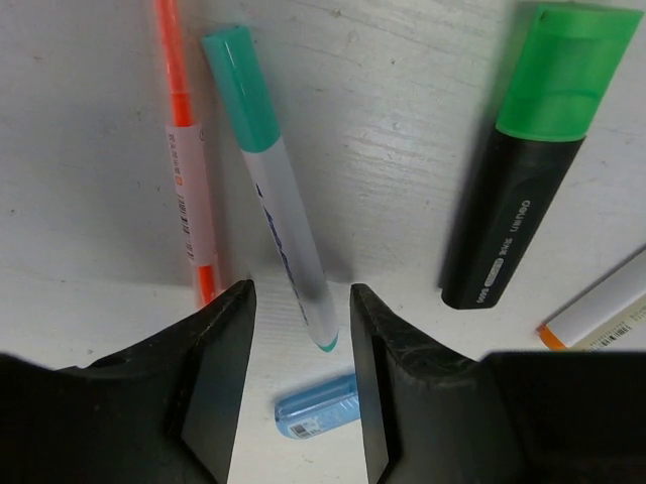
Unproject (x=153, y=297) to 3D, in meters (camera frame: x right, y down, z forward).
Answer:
(-0.062, 0.020, 0.152)

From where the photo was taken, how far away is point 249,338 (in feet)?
0.488

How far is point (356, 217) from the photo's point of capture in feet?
0.457

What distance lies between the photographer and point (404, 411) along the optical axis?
66 millimetres

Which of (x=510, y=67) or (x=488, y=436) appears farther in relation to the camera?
(x=510, y=67)

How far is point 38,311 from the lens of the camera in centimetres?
15.0

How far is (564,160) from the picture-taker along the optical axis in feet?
0.384

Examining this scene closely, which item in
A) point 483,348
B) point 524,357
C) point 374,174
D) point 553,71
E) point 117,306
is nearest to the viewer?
point 524,357

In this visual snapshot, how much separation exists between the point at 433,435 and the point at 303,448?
0.202m

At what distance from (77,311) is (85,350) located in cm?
2.4

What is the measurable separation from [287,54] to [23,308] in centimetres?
13.4

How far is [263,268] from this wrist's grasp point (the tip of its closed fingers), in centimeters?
1.6

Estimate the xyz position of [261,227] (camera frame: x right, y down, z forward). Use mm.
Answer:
(-18, -6, 137)

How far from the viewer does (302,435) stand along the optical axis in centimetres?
19.7

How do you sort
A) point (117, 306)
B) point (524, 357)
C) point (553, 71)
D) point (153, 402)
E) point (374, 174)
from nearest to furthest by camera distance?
point (524, 357) < point (153, 402) < point (553, 71) < point (374, 174) < point (117, 306)

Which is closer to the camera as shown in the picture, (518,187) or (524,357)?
(524,357)

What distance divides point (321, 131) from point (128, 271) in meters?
0.086

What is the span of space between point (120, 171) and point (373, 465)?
11.0 centimetres

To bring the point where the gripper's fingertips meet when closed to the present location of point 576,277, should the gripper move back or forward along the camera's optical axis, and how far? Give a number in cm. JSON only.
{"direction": "forward", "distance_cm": 2.0}

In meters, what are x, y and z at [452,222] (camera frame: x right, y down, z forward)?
(0.050, -0.009, 0.145)

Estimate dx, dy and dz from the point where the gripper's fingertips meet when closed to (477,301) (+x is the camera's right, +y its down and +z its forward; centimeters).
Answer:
(6.9, 0.5, 0.6)

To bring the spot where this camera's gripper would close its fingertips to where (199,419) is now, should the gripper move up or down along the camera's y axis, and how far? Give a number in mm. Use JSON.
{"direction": "down", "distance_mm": 21}

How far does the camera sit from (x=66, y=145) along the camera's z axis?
11.4 centimetres

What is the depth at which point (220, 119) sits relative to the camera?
11.4cm

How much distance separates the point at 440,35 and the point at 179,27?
0.225ft

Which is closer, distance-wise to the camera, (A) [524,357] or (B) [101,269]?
(A) [524,357]

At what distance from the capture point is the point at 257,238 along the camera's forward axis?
140 mm
